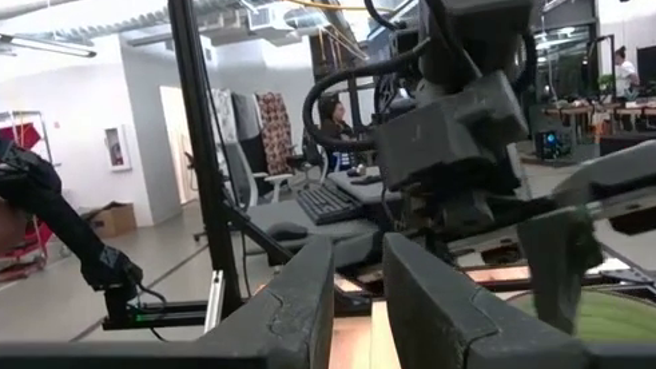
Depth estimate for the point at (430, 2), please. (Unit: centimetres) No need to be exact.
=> 22
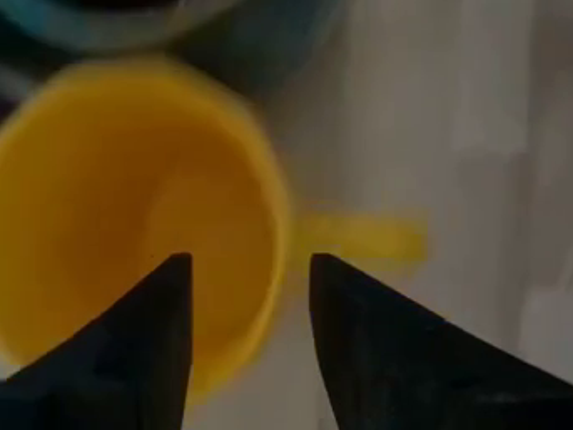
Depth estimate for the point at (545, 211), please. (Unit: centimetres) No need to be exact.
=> 34
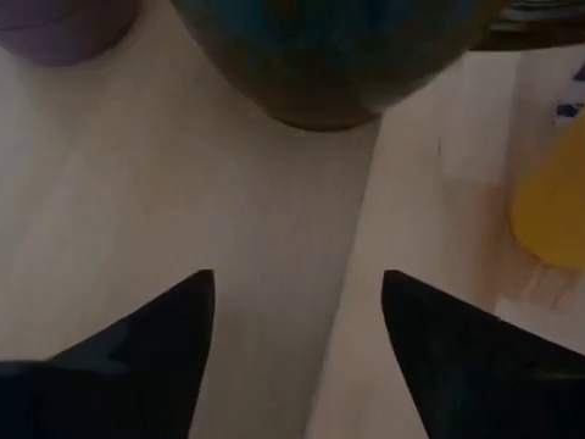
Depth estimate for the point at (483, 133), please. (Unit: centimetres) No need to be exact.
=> 30
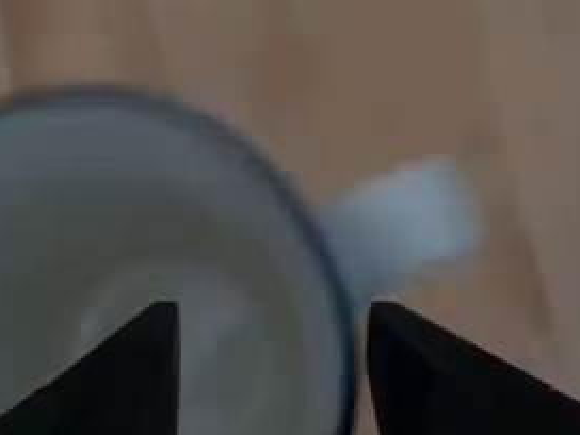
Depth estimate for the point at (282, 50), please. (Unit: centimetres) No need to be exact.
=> 22
